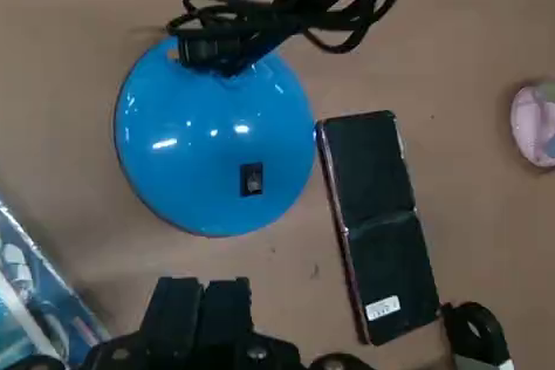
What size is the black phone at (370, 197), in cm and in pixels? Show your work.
Actual span ≈ 16.6 cm
Endpoints: (351, 116), (402, 332)
Span in the image = √((402 − 351)² + (332 − 116)²) = 222 px
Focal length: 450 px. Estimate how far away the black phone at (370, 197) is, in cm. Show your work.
Distance = focal length × actual span / span in the image = 450 × 16.6 / 222 = 33.6 cm
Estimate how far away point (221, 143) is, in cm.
30.2
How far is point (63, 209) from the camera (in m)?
0.260
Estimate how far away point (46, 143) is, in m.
0.261
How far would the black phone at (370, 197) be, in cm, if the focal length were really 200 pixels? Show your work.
Distance = focal length × actual span / span in the image = 200 × 16.6 / 222 = 15.0 cm
